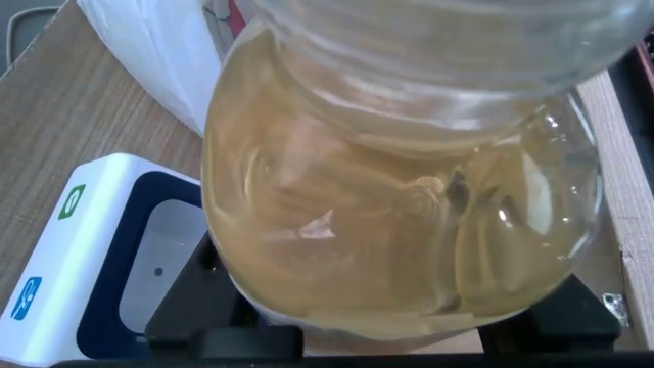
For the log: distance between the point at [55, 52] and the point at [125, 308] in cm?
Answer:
around 15.4 centimeters
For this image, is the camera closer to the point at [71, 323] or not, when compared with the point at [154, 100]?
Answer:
yes
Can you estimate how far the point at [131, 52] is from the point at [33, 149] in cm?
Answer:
around 7.5 centimeters
